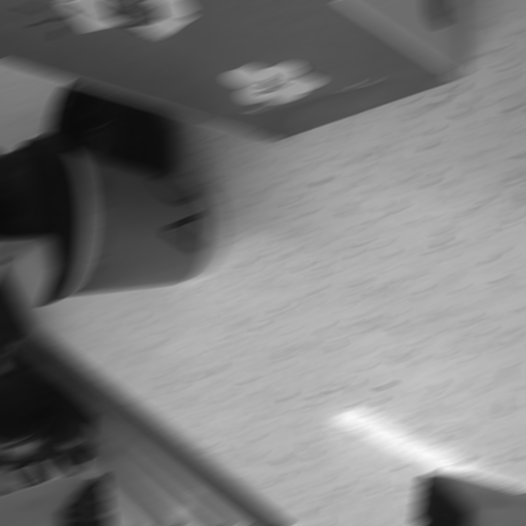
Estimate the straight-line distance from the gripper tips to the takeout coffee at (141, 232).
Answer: 212 mm.
